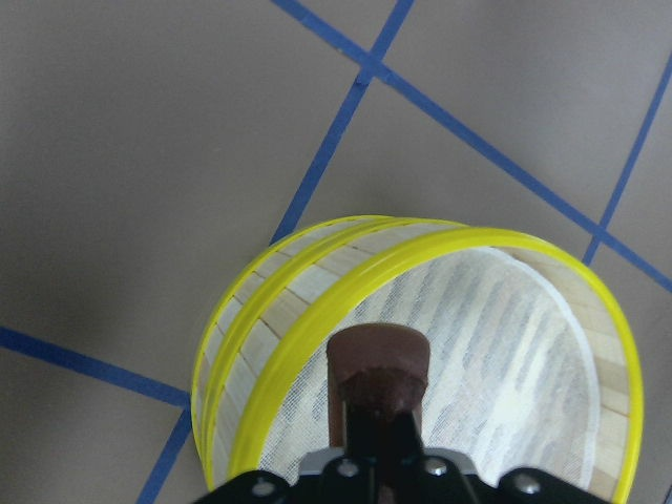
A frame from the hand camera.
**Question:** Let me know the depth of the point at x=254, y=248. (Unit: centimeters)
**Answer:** 29.5 cm.

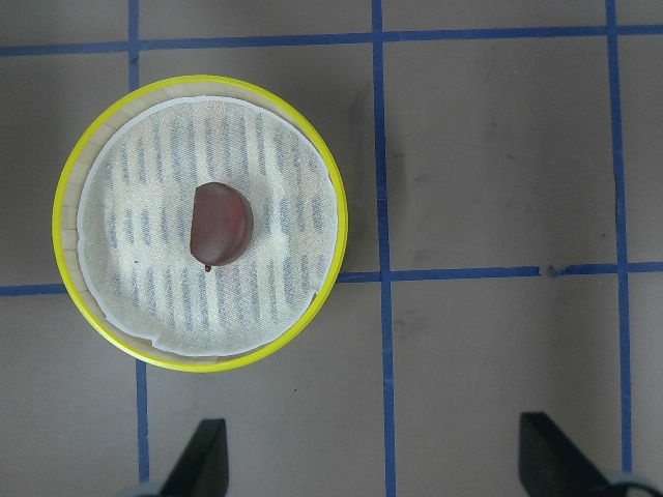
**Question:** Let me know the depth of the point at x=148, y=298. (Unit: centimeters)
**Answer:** 43.1 cm.

